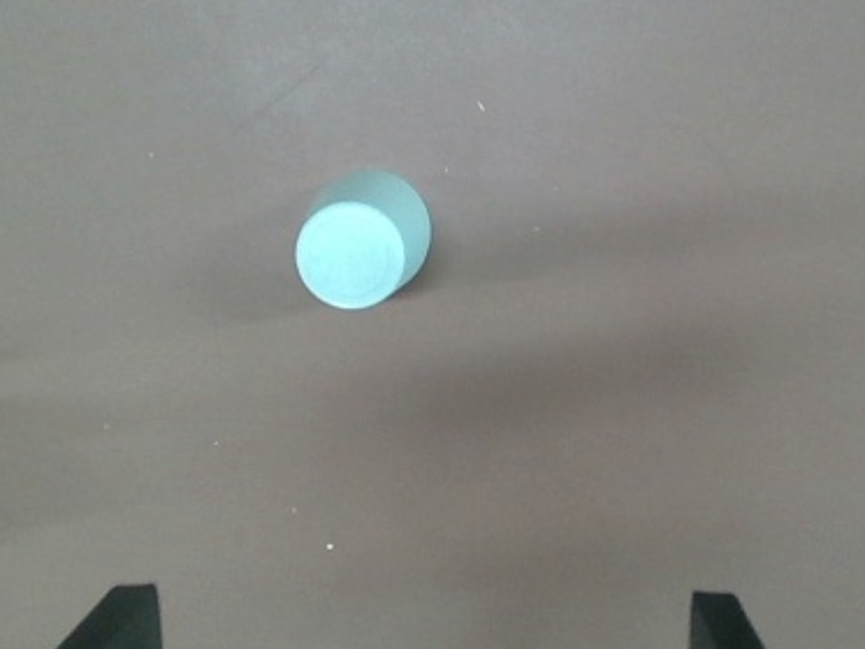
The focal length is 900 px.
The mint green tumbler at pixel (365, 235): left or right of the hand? left
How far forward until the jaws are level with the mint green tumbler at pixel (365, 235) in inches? 12
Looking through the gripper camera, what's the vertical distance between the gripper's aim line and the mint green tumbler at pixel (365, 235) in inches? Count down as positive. -2
